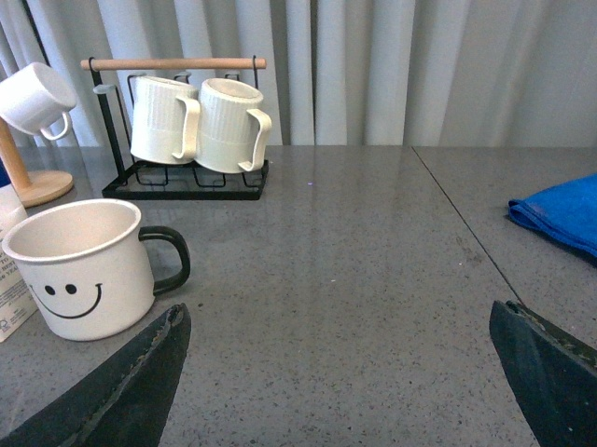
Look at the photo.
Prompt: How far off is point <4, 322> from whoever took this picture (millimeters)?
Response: 291 mm.

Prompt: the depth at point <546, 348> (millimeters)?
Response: About 79 mm.

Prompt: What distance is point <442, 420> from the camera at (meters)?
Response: About 0.237 m.

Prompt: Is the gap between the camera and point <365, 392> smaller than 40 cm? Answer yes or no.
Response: yes

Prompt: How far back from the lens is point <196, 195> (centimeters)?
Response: Approximately 52.1 cm.

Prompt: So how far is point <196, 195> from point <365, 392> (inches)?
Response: Estimated: 14.3 in.

